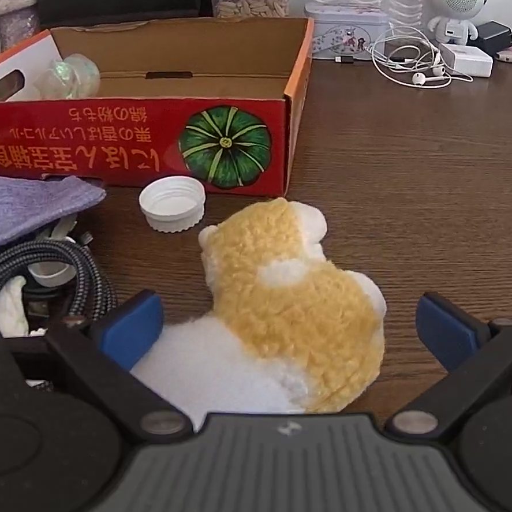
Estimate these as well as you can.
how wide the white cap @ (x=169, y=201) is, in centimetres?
About 4.0 centimetres, judging by the image.
